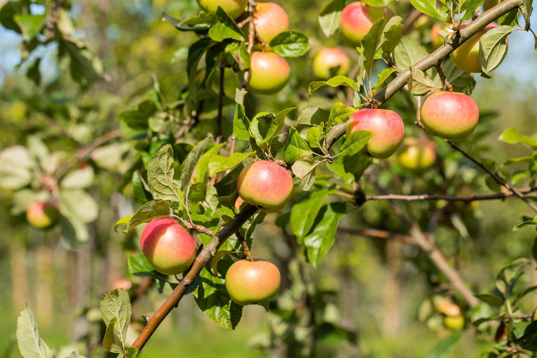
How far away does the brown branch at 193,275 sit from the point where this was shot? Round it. From where the picture was taken, the brown branch at 193,275 is about 25 inches away.
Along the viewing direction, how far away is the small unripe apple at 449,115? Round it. The camera's distance to the small unripe apple at 449,115 comes out to 26 inches.
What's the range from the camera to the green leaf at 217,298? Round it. The green leaf at 217,298 lies at roughly 28 inches from the camera.
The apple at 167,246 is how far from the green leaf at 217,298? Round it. A straight line from the green leaf at 217,298 to the apple at 167,246 would be 5 inches long.
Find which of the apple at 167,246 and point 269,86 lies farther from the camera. Seen from the camera, of the apple at 167,246 and point 269,86 the further one is point 269,86.
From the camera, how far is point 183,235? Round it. From where the picture was taken, point 183,235 is about 26 inches away.
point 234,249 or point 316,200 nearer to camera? Of point 234,249 and point 316,200, the one in front from the camera's view is point 234,249.
